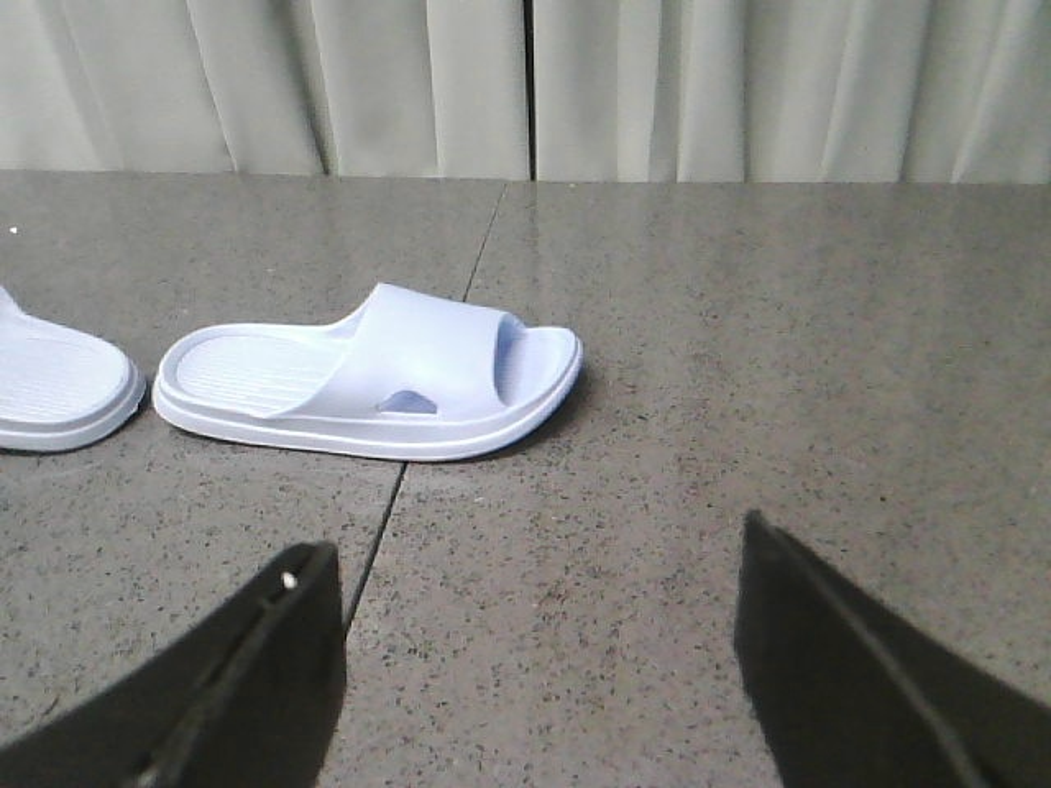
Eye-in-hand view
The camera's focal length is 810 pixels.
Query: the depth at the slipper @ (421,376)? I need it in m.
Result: About 0.418 m.
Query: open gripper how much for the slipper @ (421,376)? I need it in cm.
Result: About 9.7 cm.
